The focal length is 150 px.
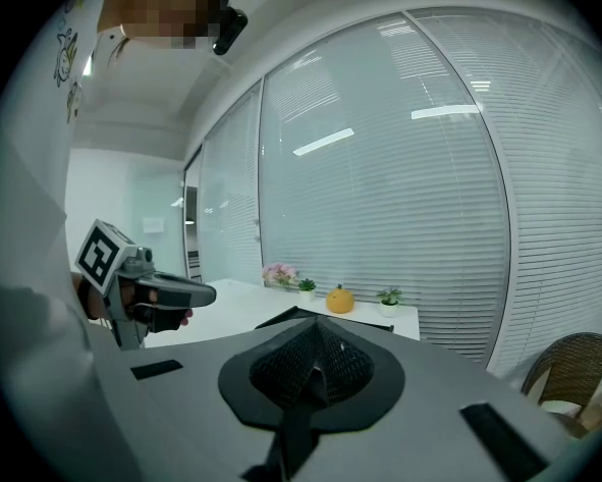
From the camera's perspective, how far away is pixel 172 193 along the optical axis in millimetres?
2155

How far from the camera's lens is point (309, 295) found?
0.583 metres

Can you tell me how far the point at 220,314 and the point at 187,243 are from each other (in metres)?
2.496

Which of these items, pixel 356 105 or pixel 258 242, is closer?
pixel 356 105

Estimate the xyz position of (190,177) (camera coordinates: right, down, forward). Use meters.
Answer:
(-2.004, -1.139, 2.383)

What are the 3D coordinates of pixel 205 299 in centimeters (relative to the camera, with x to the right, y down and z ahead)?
(-13.1, 7.8, 18.5)

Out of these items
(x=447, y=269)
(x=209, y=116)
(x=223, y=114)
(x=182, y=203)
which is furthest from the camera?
(x=182, y=203)

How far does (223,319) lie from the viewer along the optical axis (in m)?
0.478

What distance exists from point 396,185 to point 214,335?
0.737 metres

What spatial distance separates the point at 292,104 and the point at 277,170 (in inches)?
16.49

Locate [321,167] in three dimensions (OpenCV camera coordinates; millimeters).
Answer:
(85, -317, 622)

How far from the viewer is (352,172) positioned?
1.761ft

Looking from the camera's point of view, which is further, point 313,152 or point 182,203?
point 182,203

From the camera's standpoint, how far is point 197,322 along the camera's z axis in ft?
1.459

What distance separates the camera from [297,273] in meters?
0.715

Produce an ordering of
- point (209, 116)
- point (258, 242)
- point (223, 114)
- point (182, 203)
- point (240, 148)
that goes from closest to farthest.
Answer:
1. point (258, 242)
2. point (240, 148)
3. point (223, 114)
4. point (209, 116)
5. point (182, 203)

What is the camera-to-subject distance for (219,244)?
1257 millimetres

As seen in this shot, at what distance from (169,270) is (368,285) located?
2861 mm

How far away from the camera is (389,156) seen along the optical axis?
449 millimetres

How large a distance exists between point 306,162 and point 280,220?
30.9 centimetres

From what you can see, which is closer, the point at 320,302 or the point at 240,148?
the point at 320,302

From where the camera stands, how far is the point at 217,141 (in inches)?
55.19

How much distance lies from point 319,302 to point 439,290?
42.9 centimetres
